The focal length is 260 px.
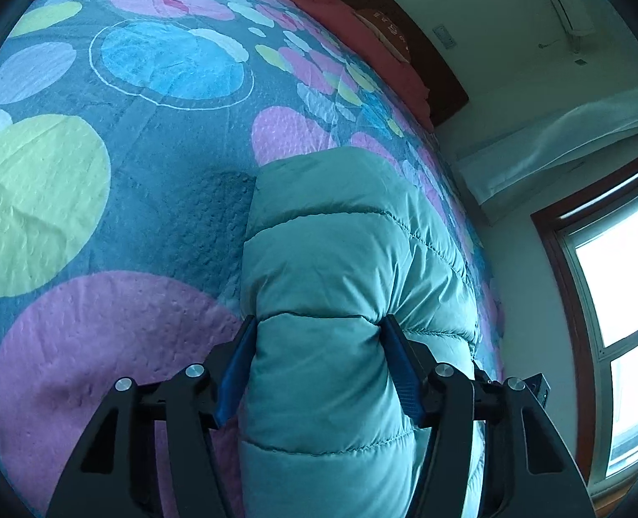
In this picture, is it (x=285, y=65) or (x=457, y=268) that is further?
(x=285, y=65)

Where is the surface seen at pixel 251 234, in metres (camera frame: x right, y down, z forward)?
(-0.037, -0.013, 0.137)

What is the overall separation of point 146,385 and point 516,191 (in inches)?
44.72

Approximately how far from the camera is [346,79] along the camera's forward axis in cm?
46.3

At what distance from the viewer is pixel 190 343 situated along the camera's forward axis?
103 millimetres

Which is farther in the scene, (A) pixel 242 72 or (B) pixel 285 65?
(B) pixel 285 65

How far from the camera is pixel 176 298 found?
10.5cm

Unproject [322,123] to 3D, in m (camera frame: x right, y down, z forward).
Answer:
(0.004, -0.162, 0.277)

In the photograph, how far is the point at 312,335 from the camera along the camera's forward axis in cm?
9.5

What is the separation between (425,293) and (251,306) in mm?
92

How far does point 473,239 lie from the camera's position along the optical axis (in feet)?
2.552

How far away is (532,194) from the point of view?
30.45 inches

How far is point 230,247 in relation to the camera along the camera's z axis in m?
0.139

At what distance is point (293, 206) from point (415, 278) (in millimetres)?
75

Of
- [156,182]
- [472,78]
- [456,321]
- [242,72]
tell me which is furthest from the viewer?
[472,78]

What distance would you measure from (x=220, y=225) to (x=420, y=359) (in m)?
0.121

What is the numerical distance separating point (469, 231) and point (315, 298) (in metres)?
0.881

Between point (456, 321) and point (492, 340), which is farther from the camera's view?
point (492, 340)

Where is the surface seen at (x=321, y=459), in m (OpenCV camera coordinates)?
(0.001, 0.074, 0.073)

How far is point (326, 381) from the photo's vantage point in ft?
0.292

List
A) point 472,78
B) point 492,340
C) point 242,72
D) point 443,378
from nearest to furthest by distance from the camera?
point 443,378 < point 242,72 < point 492,340 < point 472,78

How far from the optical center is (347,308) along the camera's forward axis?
0.101 metres

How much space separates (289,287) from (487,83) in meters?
2.003
